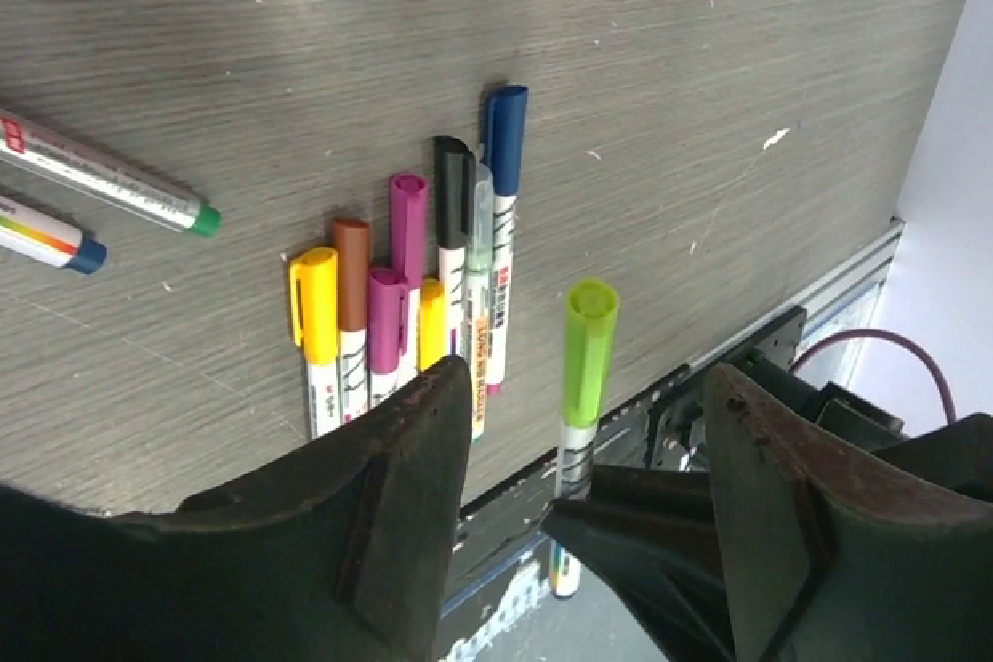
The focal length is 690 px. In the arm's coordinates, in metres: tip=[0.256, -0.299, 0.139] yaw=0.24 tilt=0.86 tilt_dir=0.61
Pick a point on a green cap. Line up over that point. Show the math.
Green cap: at (593, 300)
Spot straight below the gripper: (302, 192)
Gap right in the image ≈ 0.011 m
Gap up in the image ≈ 0.008 m (as if seen from straight overhead; perspective puts the point's pixel below the landing spot)
Image right, in the arm's axes = (cos(yaw), sin(yaw)) = (cos(0.24), sin(0.24)) = (0.971, 0.238)
Image up, in the arm's axes = (-sin(yaw), cos(yaw)) = (-0.238, 0.971)
Move = gap right · image right + gap up · image up = 0.011 · (0.971, 0.238) + 0.008 · (-0.238, 0.971) = (0.009, 0.010) m
Target = tip + move = (0.256, -0.299) + (0.009, 0.010) = (0.265, -0.289) m
Distance to move = √(0.009² + 0.010²) = 0.013 m
Lined up already (within 0.02 m)? 0.013 < 0.02, so yes
